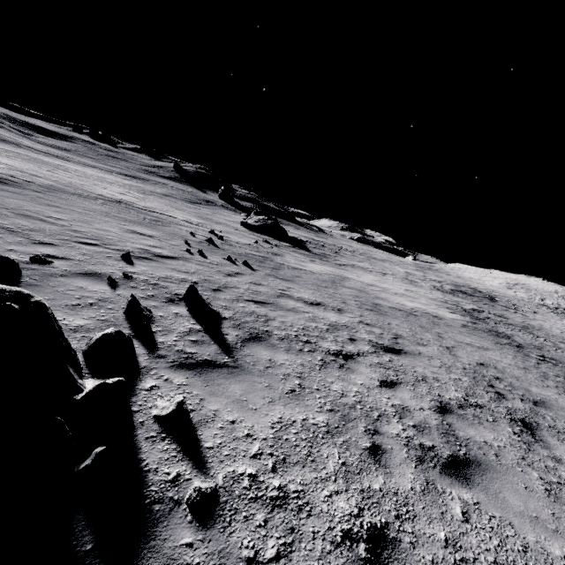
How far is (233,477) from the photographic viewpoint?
2.87 meters

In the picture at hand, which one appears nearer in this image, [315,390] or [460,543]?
[460,543]

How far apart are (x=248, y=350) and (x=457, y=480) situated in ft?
12.2

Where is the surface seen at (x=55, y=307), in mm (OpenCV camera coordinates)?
(-3832, 424, 4762)

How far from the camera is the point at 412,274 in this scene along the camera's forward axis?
4041 centimetres

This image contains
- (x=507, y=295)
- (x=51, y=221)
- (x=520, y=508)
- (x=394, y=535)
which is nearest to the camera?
(x=394, y=535)

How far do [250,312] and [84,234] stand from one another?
642cm

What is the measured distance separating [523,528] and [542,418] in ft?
15.8

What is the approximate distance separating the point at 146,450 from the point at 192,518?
821 mm

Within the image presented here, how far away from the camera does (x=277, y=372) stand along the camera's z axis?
199 inches

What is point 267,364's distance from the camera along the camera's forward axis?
523cm

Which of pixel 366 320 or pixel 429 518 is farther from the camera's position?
pixel 366 320

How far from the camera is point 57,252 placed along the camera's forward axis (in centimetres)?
713

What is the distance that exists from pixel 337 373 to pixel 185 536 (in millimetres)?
3978

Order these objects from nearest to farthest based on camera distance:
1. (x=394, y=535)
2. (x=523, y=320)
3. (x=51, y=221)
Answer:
1. (x=394, y=535)
2. (x=51, y=221)
3. (x=523, y=320)

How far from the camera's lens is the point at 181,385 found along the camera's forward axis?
12.9ft

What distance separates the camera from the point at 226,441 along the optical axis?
10.7 ft

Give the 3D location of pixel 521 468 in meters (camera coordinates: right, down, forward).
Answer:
(3.92, 3.05, 4.64)

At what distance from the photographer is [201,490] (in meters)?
2.57

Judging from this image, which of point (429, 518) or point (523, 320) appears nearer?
point (429, 518)

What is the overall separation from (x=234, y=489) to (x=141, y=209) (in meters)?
19.7

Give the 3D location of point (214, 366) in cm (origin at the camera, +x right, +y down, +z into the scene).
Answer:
(-111, 138, 462)

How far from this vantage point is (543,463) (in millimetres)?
5004
